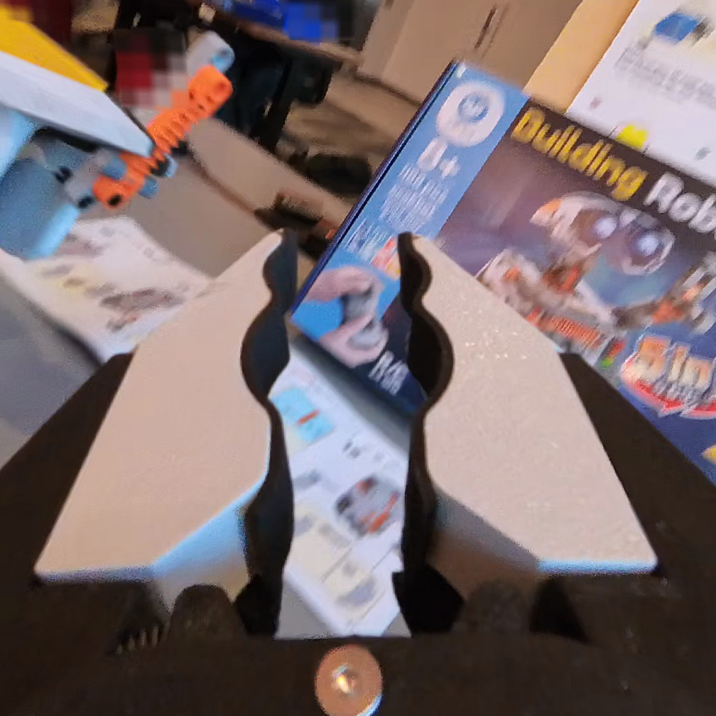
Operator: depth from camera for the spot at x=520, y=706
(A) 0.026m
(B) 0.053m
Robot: B
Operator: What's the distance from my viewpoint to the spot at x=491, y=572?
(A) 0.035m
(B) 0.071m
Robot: B
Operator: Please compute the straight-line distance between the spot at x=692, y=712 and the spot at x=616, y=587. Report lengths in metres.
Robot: 0.013m
